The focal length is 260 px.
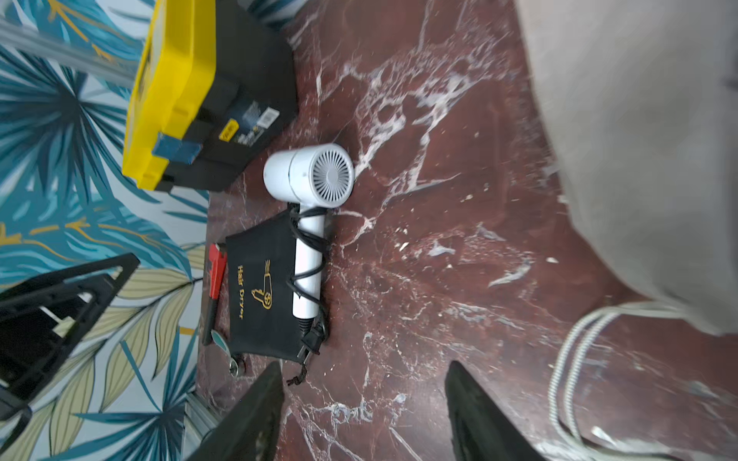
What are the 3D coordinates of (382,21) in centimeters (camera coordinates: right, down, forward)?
(2.4, -23.2, 31.5)

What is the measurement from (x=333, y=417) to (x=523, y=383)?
22.8 cm

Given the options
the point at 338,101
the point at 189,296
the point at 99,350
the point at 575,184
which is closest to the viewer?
the point at 575,184

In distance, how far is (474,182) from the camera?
0.225m

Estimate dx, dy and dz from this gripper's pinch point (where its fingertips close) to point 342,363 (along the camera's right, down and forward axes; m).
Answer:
(-0.024, 0.103, 0.217)

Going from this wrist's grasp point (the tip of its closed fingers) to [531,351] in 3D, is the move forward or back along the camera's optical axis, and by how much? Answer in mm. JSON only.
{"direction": "forward", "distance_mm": 92}

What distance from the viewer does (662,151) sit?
0.342 ft

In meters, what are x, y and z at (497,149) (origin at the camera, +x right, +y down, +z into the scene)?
(0.112, -0.059, 0.214)

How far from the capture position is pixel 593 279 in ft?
0.552

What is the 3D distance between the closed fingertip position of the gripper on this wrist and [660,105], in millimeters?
157

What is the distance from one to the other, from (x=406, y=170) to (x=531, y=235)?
0.128 m

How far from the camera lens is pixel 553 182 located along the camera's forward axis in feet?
0.613

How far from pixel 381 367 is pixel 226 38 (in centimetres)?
42.0

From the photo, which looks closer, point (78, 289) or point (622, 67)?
point (622, 67)

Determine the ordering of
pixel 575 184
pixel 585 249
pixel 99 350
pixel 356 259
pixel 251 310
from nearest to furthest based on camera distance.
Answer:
pixel 575 184
pixel 585 249
pixel 356 259
pixel 251 310
pixel 99 350

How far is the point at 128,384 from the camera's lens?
59.3 cm

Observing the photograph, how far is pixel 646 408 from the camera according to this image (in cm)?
14.8

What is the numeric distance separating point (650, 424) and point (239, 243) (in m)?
0.538

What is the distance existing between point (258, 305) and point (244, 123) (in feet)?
0.930

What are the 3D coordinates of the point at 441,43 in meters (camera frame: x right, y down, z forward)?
(0.079, -0.170, 0.257)

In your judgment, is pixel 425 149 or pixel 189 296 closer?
pixel 425 149

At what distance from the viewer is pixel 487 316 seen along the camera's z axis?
0.685ft

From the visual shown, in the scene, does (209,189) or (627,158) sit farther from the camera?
(209,189)

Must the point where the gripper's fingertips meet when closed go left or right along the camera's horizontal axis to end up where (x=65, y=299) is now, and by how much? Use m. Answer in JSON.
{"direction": "left", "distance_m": 0.218}

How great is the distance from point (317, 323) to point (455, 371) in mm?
272

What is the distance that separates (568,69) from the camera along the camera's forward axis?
15.1 cm

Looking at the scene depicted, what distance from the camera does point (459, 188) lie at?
0.234 m
